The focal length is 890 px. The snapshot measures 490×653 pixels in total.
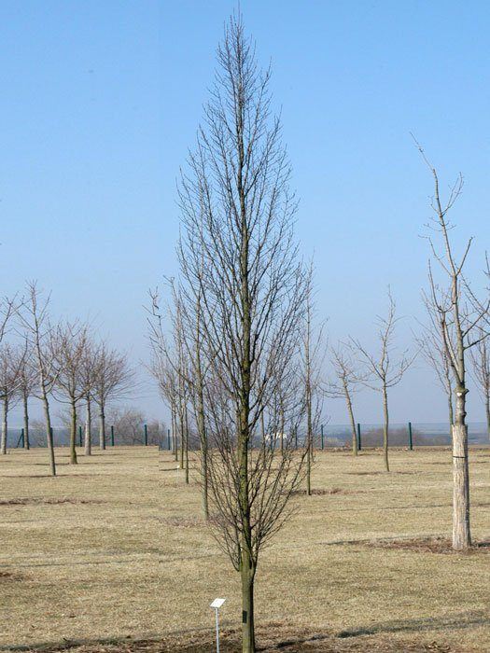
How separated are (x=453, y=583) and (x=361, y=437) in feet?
149

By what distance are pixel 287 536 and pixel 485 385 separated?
22.9m

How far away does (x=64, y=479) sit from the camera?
1061 inches

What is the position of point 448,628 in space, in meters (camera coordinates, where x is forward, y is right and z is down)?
(7.92, 1.80, 2.67)

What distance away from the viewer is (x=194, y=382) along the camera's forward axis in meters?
14.2

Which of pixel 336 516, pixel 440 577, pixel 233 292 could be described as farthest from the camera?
pixel 336 516

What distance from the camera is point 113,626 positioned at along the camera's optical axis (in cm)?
825

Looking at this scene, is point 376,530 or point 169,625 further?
point 376,530

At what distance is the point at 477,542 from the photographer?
12.8m

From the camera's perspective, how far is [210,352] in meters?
7.07

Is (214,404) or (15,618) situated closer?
(214,404)

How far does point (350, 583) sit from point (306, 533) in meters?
4.32

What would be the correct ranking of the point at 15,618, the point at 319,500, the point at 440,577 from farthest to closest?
the point at 319,500
the point at 440,577
the point at 15,618

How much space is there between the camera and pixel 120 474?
29.6 metres

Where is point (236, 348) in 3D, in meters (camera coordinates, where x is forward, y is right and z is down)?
(6.94, -0.07, 0.17)

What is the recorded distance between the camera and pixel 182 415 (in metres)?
18.8

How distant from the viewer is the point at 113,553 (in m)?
12.6

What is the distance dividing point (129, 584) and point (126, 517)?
22.5 feet

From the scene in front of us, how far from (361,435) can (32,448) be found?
2178cm

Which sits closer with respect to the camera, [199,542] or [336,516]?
[199,542]

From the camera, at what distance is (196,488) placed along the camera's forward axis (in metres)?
23.2

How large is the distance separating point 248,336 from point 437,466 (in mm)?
25149

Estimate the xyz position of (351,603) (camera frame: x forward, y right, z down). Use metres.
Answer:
(9.02, 1.07, 2.79)
